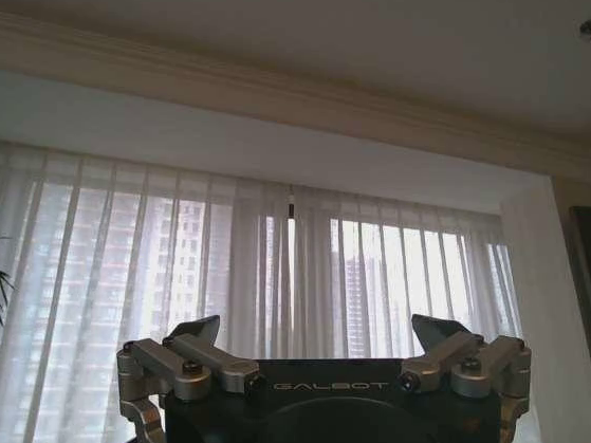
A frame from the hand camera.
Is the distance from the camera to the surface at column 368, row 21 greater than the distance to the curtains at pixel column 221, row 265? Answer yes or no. No
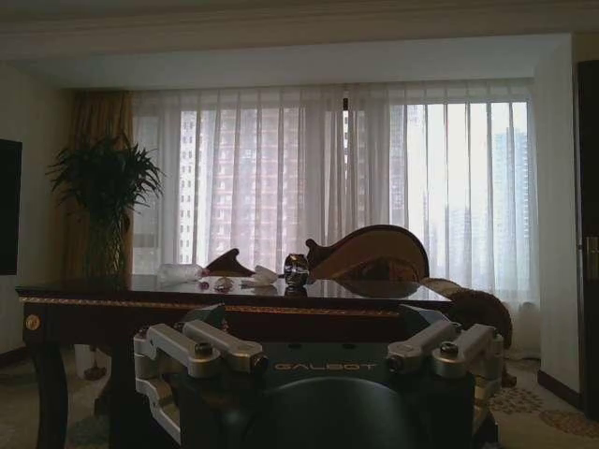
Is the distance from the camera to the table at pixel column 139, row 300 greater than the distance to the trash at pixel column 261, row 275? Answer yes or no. No
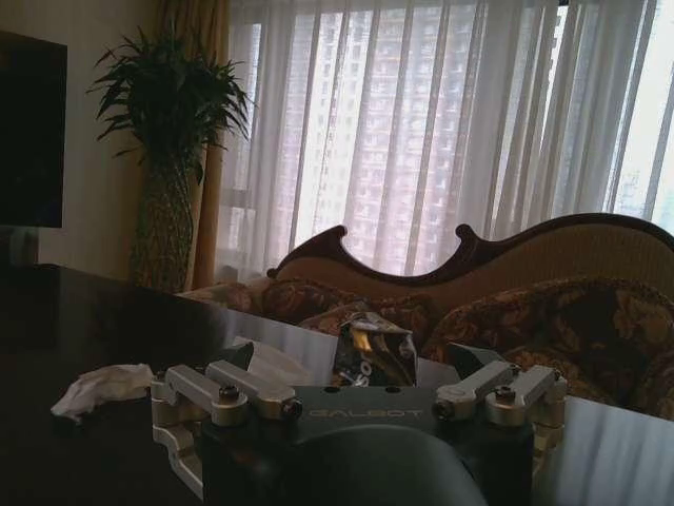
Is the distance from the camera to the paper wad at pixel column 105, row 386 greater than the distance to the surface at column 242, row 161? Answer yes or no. No
